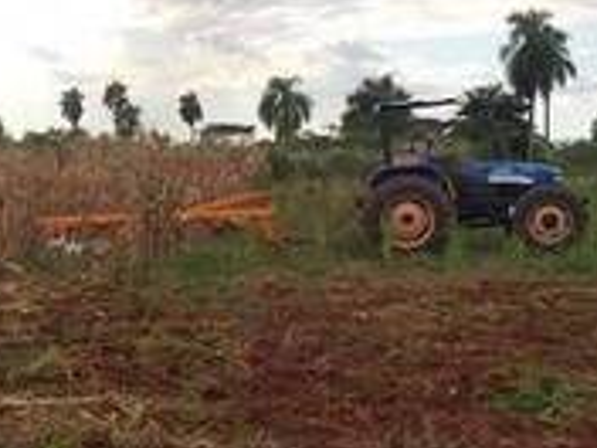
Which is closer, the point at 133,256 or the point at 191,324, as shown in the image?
the point at 191,324

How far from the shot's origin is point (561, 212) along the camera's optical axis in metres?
18.1

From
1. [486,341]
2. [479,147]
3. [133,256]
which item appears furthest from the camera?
[479,147]

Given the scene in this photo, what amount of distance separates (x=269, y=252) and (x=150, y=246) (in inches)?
48.2

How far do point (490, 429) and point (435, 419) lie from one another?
12.7 inches

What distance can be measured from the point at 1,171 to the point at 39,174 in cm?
49

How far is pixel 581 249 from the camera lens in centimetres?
1784

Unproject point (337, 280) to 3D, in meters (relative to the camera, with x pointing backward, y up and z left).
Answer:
(-15.92, -0.48, -0.33)

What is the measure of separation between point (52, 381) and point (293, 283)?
585 centimetres

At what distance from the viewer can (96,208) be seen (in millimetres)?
19183

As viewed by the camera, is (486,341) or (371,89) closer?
(486,341)

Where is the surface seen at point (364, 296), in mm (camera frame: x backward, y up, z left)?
(-14193, -559, -501)

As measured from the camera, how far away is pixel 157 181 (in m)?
19.8

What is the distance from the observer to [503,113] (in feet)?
68.1

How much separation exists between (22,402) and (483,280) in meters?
7.26

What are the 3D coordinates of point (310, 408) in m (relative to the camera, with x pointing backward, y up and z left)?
(-8.86, -0.89, -0.06)

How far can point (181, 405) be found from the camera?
897 cm

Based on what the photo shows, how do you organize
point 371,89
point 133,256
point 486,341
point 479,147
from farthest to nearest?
point 371,89, point 479,147, point 133,256, point 486,341

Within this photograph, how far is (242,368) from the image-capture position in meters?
10.3

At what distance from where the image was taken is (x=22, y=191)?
18.1 metres

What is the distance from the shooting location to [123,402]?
902cm

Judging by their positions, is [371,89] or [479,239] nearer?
[479,239]

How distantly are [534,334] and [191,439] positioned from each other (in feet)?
13.4
